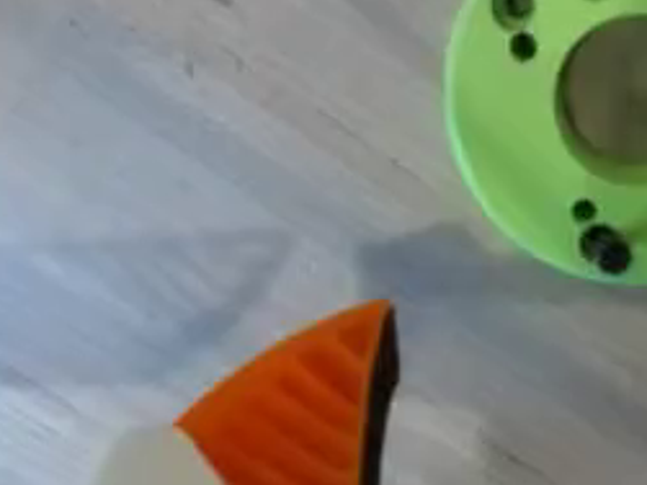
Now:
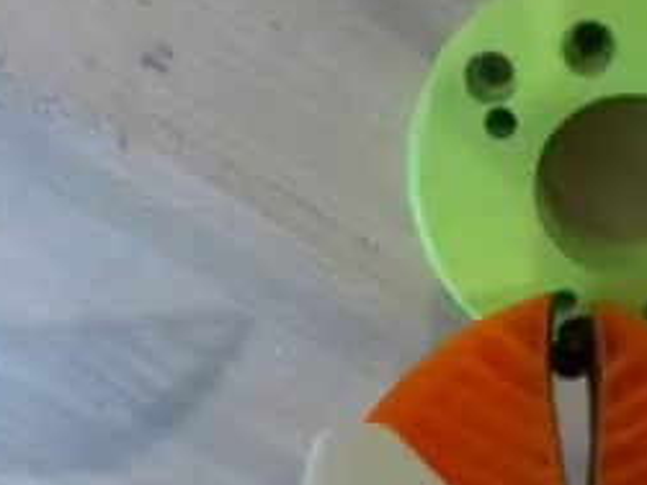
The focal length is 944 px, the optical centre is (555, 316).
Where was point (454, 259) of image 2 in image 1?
[477, 167]
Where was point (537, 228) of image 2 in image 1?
[557, 142]
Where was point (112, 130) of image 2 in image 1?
[180, 58]
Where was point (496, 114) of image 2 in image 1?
[518, 40]
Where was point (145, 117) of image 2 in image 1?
[210, 46]
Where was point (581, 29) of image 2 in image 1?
out of view
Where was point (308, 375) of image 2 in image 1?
[340, 290]
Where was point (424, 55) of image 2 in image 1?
out of view
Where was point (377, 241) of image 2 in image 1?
[408, 163]
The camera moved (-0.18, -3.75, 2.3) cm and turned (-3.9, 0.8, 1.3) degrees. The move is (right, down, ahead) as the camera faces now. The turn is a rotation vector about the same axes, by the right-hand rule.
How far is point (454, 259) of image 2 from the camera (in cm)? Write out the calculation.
Match in image 1: (477, 167)
Lens distortion: small
Without the rotation = (477, 167) rotated by (3.9, -0.8, -1.3) degrees = (458, 102)
Shift in y = 102 − 259 = -157 px
Pixels from centre = 102 − 316 = -214 px
Depth = (focal length × move down − pixels from centre × move ahead) / shift = (944 × (-3.75) − (-214) × 2.3) / (-157) = (-3540 − (-492.2)) / (-157) = -3047.8 / (-157) = 19.4 cm
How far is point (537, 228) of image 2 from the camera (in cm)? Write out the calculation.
Match in image 1: (557, 142)
Lens distortion: small
Without the rotation = (557, 142) rotated by (3.9, -0.8, -1.3) degrees = (539, 75)
Shift in y = 75 − 228 = -153 px
Pixels from centre = 75 − 316 = -241 px
Depth = (focal length × move down − pixels from centre × move ahead) / shift = (944 × (-3.75) − (-241) × 2.3) / (-153) = (-3540 − (-554.3)) / (-153) = -2985.7 / (-153) = 19.5 cm
